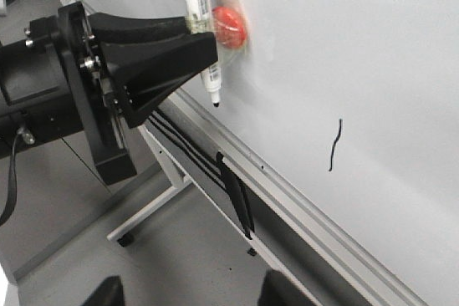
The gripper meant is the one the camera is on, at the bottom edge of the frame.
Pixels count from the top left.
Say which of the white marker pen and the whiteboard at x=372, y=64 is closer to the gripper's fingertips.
The whiteboard.
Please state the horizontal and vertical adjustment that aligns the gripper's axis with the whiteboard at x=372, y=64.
0.082 m to the right, then 0.059 m up.
